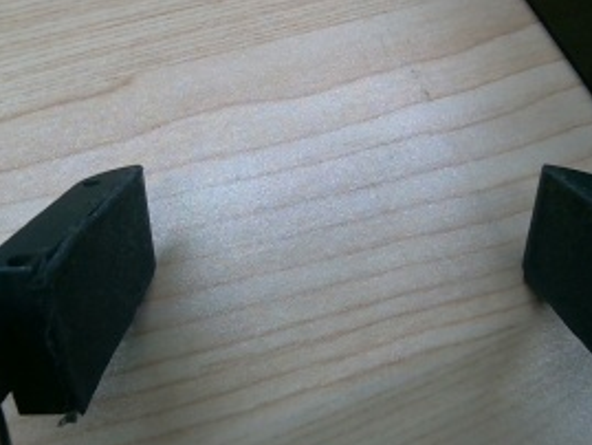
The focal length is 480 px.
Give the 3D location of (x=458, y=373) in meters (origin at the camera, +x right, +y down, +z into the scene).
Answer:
(0.031, 0.029, 0.092)

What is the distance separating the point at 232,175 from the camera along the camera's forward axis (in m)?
0.109

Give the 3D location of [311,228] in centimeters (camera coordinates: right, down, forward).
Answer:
(0.3, 0.1, 10.4)

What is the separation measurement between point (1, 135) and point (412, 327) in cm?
10.4

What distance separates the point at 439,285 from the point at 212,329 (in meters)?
0.047

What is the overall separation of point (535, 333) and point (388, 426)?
0.115 ft

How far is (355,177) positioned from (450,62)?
1.67 inches

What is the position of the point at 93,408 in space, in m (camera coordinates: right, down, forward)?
(-0.038, 0.035, 0.091)

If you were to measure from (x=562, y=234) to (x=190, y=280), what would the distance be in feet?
0.233

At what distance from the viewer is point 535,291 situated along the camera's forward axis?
97 mm

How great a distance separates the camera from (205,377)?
0.093 metres

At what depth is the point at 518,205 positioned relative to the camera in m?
0.105

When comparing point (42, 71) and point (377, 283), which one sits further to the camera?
point (42, 71)

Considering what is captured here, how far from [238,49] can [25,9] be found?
6.1 cm

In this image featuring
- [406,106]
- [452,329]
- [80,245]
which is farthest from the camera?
[406,106]

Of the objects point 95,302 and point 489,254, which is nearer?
point 95,302

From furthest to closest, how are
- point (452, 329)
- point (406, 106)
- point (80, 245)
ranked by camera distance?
point (406, 106)
point (452, 329)
point (80, 245)

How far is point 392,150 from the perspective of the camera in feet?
0.365

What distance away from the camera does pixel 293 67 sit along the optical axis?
0.121 m

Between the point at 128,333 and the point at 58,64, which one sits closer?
the point at 128,333

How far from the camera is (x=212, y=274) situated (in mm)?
101

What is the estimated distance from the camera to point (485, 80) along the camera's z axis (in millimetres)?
119

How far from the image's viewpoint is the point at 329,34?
12.5 centimetres
